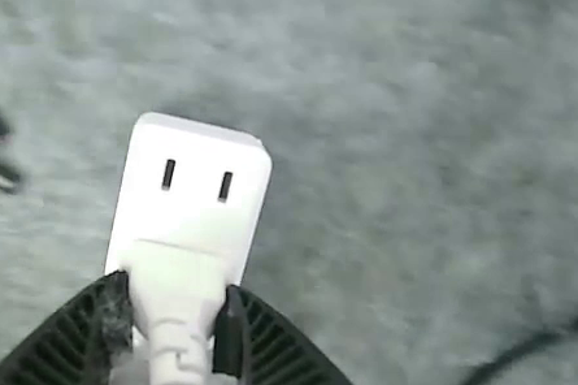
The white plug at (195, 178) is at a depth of 12.2cm.
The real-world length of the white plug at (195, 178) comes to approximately 5.1cm.
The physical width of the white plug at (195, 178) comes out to 3.1cm.
